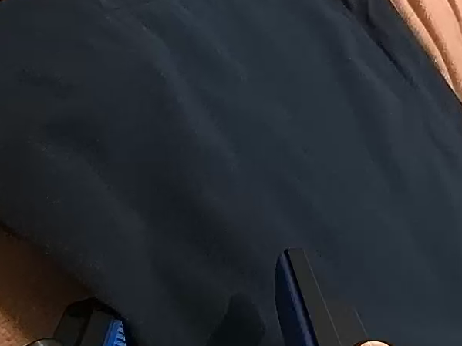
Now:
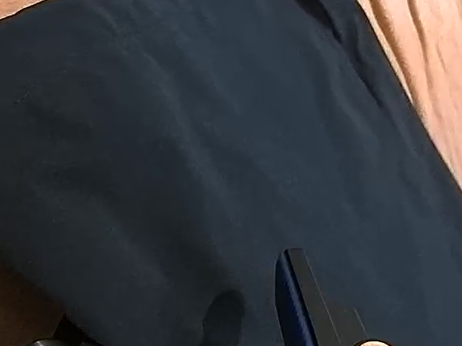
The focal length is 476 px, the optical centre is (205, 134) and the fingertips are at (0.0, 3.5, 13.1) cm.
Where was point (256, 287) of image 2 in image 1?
[269, 251]
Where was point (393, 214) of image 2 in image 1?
[434, 185]
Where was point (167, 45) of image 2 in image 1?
[166, 18]
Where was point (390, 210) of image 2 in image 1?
[430, 182]
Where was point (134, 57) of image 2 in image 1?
[127, 27]
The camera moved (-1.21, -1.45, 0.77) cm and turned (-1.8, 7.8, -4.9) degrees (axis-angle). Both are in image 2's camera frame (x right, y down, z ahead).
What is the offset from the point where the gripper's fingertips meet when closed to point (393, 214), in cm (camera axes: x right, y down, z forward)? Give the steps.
Same point in image 1: (434, 185)
Lens distortion: too large to triangulate
Estimated depth ≈ 22.2 cm
Right of the camera ≈ 9.4 cm
Down from the camera ≈ 4.0 cm
Offset = (right, down, depth) - fingertips = (9.4, 4.0, 22.2) - (0.0, 3.5, 13.1) = (9.4, 0.5, 9.1) cm
If I closed now, would that point be between the fingertips? no
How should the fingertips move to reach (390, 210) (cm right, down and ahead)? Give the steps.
Same point in image 1: (430, 182)
Lens distortion: too large to triangulate
Estimated depth ≈ 22.1 cm
Right of the camera ≈ 9.2 cm
Down from the camera ≈ 3.8 cm
Offset = (right, down, depth) - fingertips = (9.2, 3.8, 22.1) - (0.0, 3.5, 13.1) = (9.2, 0.3, 9.0) cm
If I closed now, would that point be between the fingertips? no
